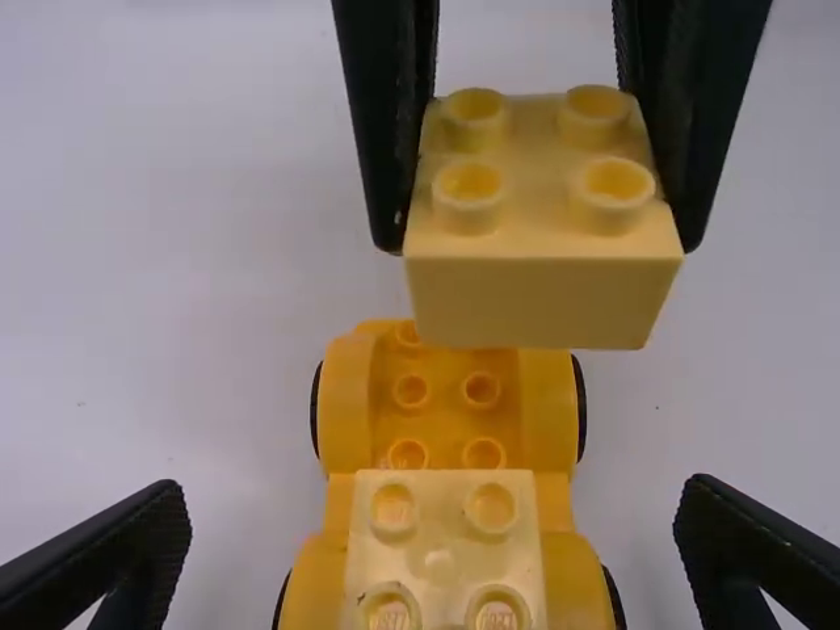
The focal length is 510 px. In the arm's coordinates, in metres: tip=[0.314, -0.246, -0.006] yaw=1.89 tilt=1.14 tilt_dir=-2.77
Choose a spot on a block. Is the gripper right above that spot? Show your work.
Block: at (541, 243)
Spot straight below the gripper: (433, 506)
Error right in the picture ~ 0.020 m
Error up in the picture ~ 0.011 m
Picture right, in the arm's axes = (cos(yaw), sin(yaw)) = (cos(1.89), sin(1.89)) = (-0.314, 0.949)
Picture up, in the arm's axes = (-sin(yaw), cos(yaw)) = (-0.949, -0.314)
Move = error right * picture right + error up * picture up = 0.020 * (-0.314, 0.949) + 0.011 * (-0.949, -0.314) = (-0.017, 0.016) m
Target = tip + move = (0.314, -0.246) + (-0.017, 0.016) = (0.297, -0.230) m
Length of the move = sqrt((-0.017)**2 + 0.016**2) = 0.023 m
Lined up (within 0.02 m)? 0.023 >= 0.02, so no
